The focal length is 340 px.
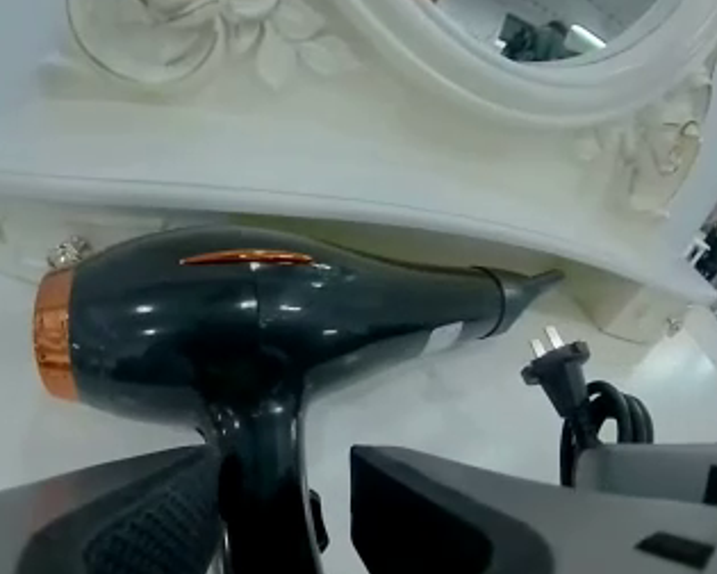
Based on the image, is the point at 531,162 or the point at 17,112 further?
the point at 531,162

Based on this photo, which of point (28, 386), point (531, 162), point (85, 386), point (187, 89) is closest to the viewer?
point (85, 386)

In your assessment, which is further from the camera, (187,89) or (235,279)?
(187,89)

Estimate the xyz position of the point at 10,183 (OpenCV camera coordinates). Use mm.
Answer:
(-165, -52, 109)

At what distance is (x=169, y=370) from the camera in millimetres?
95

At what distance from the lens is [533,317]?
0.317m

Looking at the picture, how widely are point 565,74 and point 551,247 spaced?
0.553 ft

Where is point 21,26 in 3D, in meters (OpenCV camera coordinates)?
(-0.232, -0.196, 0.135)

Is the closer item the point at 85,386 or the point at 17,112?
the point at 85,386

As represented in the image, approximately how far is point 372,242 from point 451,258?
0.198 feet

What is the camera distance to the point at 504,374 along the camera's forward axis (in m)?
0.252

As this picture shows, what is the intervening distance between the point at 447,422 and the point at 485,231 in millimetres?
120

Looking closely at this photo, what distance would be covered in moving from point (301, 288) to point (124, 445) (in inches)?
4.68

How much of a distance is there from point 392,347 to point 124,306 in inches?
3.87

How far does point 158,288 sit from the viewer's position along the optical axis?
0.312 feet

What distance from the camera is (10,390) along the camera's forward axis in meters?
0.117

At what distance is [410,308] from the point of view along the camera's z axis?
13.9 centimetres

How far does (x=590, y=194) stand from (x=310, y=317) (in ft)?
1.275

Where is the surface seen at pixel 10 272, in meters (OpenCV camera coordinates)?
(-0.218, -0.009, 0.149)

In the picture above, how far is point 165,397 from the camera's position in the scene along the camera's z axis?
97mm

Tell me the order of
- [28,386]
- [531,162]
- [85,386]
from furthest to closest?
1. [531,162]
2. [28,386]
3. [85,386]

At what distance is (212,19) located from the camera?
0.183 metres

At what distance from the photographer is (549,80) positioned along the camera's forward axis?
0.260 metres
